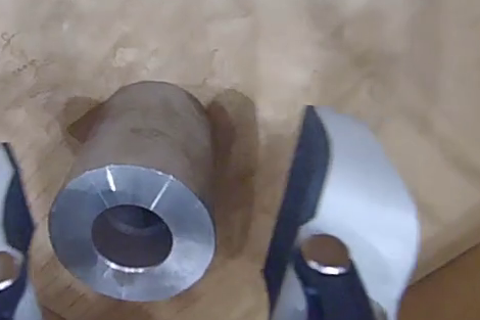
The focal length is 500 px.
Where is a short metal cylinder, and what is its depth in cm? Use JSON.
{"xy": [132, 228], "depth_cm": 11.9}
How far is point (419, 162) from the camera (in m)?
0.16
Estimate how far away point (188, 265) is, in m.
0.12
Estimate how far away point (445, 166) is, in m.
0.16
